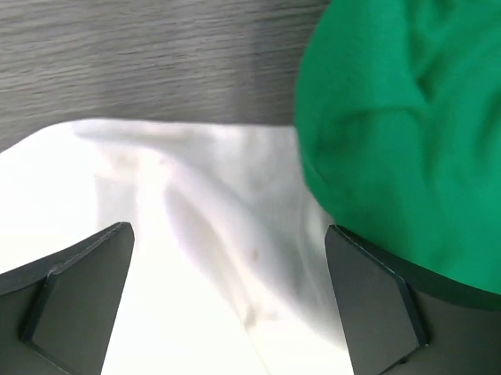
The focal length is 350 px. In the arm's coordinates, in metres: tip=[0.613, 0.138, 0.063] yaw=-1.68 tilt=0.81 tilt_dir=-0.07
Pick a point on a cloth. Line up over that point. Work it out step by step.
Cloth: pixel (405, 93)
Where the gripper would land: (230, 219)
Offset right in the image ≈ 0.063 m
Offset up in the image ≈ 0.054 m
Image right, in the arm's axes = (cos(yaw), sin(yaw)) = (cos(-1.68), sin(-1.68)) = (-0.109, -0.994)
Image up, in the arm's axes = (-sin(yaw), cos(yaw)) = (0.994, -0.109)
Move = offset right · image right + offset up · image up = 0.063 · (-0.109, -0.994) + 0.054 · (0.994, -0.109) = (0.047, -0.069) m
New position = tip + move = (0.613, 0.138) + (0.047, -0.069) = (0.660, 0.069) m
Distance to move = √(0.047² + (-0.069)²) = 0.083 m
Already lined up (within 0.02 m)? 0.083 ≥ 0.02, so no
